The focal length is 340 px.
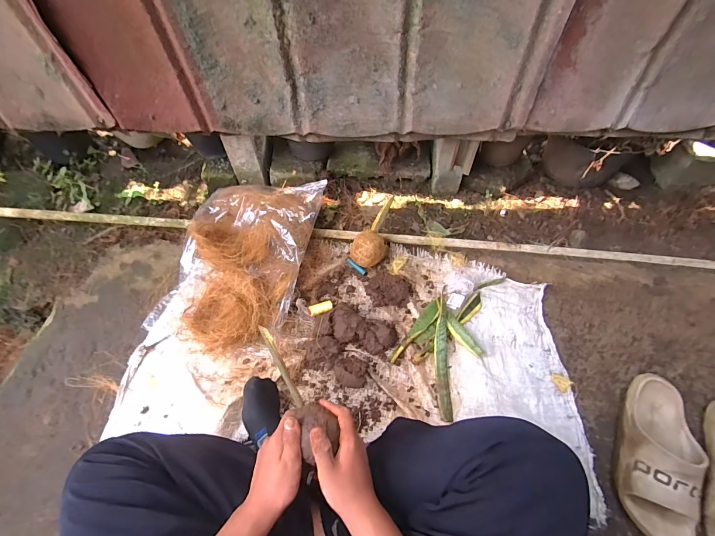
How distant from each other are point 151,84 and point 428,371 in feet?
2.607

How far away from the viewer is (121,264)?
33.45 inches

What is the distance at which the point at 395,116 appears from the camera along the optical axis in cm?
66.4

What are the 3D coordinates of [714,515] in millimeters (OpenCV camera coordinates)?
(647, 449, 617)

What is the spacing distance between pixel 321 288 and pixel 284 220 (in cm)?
18.5

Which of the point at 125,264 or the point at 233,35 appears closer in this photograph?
the point at 233,35

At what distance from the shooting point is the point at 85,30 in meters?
0.582

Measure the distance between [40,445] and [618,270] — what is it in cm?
131.0

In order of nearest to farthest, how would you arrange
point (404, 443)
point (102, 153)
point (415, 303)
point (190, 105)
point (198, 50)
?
point (404, 443) < point (198, 50) < point (190, 105) < point (415, 303) < point (102, 153)

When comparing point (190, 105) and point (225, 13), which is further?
point (190, 105)

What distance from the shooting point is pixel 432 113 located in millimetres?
661

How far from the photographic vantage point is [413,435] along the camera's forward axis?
539 millimetres

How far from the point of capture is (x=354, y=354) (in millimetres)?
745

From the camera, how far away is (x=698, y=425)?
2.201 feet

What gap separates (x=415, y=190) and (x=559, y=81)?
43.9 centimetres

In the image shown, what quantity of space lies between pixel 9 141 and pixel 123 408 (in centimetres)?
92.9

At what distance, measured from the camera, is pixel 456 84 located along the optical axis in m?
0.619

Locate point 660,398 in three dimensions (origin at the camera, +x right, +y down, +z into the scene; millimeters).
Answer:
(604, 260, 677)

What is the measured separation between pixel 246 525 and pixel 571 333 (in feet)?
2.430

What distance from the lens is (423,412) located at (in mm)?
686

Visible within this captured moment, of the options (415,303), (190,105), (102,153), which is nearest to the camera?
(190,105)

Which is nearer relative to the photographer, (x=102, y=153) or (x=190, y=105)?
(x=190, y=105)

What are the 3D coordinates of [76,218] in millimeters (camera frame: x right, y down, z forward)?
(-712, -125, 863)
